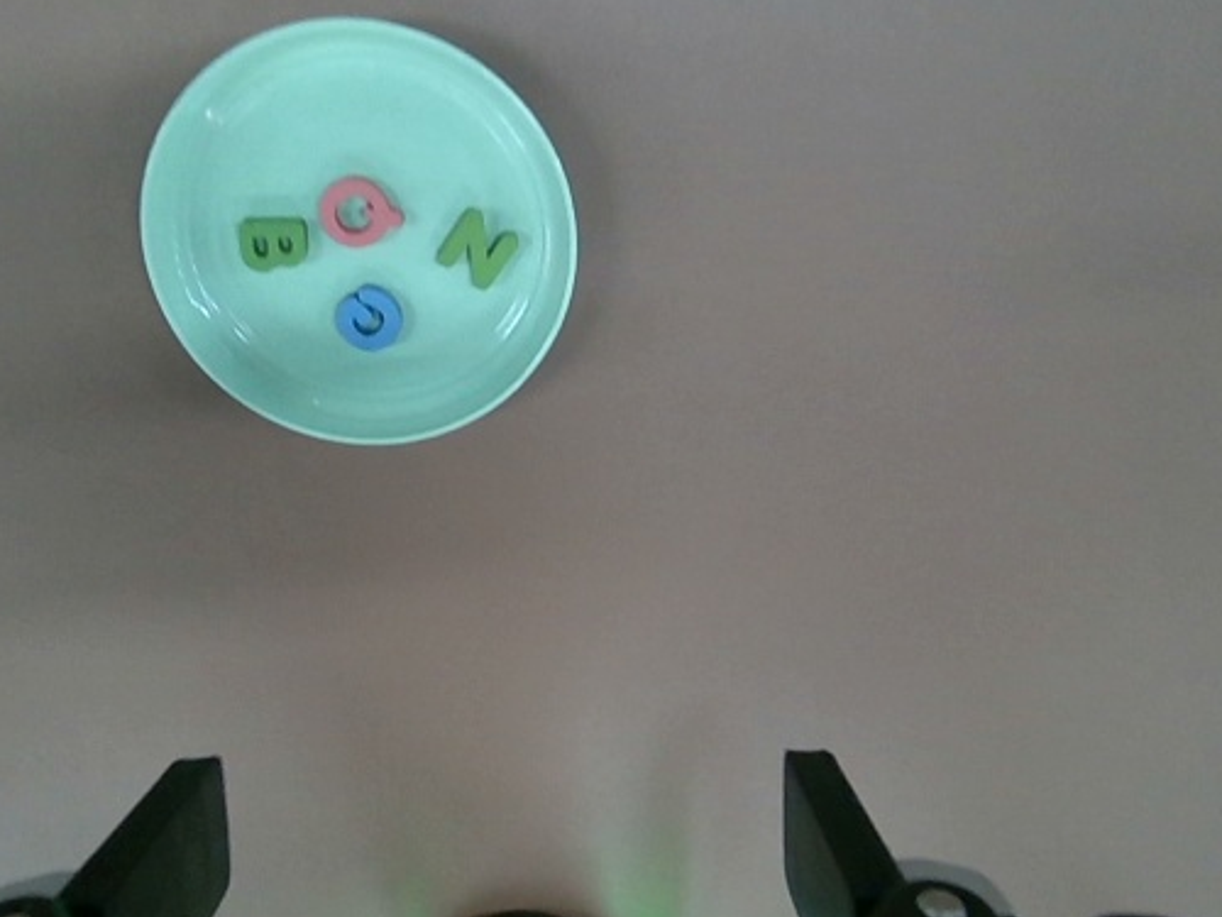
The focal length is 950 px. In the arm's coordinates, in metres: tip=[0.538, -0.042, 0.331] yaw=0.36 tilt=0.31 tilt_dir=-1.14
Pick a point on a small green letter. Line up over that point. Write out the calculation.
Small green letter: at (468, 238)
Where the gripper would land: (520, 268)
Error right in the picture ≈ -0.024 m
Error up in the picture ≈ 0.016 m
Picture right, in the arm's axes = (cos(yaw), sin(yaw)) = (cos(0.36), sin(0.36)) = (0.936, 0.352)
Picture up, in the arm's axes = (-sin(yaw), cos(yaw)) = (-0.352, 0.936)
Move = error right × picture right + error up × picture up = -0.024 × (0.936, 0.352) + 0.016 × (-0.352, 0.936) = (-0.028, 0.007) m
New position = tip + move = (0.538, -0.042) + (-0.028, 0.007) = (0.510, -0.035) m
Length of the move = √((-0.028)² + 0.007²) = 0.029 m
Lined up to begin with (within 0.02 m)? 0.029 ≥ 0.02, so no
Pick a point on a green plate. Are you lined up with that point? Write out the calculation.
Green plate: at (282, 279)
Where the gripper would land: (520, 268)
Error right in the picture ≈ -0.117 m
Error up in the picture ≈ -0.003 m
Picture right, in the arm's axes = (cos(yaw), sin(yaw)) = (cos(0.36), sin(0.36)) = (0.936, 0.352)
Picture up, in the arm's axes = (-sin(yaw), cos(yaw)) = (-0.352, 0.936)
Move = error right × picture right + error up × picture up = -0.117 × (0.936, 0.352) + (-0.003) × (-0.352, 0.936) = (-0.108, -0.044) m
New position = tip + move = (0.538, -0.042) + (-0.108, -0.044) = (0.430, -0.086) m
Length of the move = √((-0.108)² + (-0.044)²) = 0.117 m
Lined up (within 0.02 m)? 0.117 ≥ 0.02, so no
